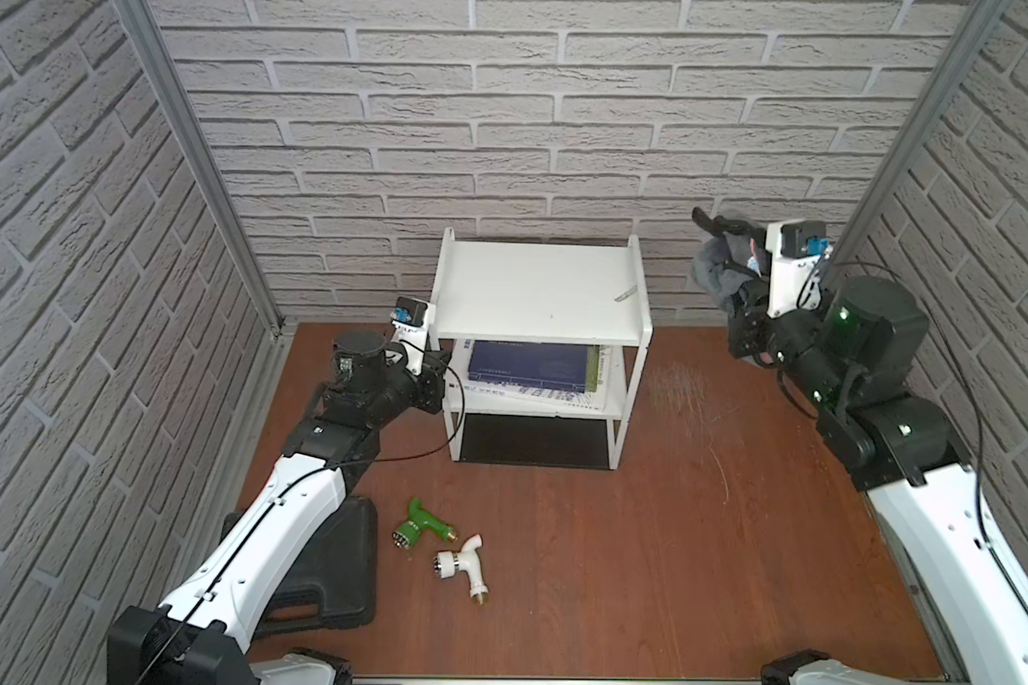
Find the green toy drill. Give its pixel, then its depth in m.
(407, 534), 0.886 m
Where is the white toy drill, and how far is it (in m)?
(465, 559), 0.872 m
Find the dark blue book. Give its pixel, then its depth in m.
(554, 366), 0.886 m
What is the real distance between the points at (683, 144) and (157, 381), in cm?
94.0
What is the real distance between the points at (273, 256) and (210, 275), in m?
0.140
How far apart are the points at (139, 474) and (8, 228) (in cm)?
38.1
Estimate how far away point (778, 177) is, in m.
0.996
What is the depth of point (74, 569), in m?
0.703
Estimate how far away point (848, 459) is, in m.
0.465
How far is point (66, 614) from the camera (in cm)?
69.2
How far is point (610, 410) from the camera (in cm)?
87.0
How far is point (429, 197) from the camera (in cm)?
103.0
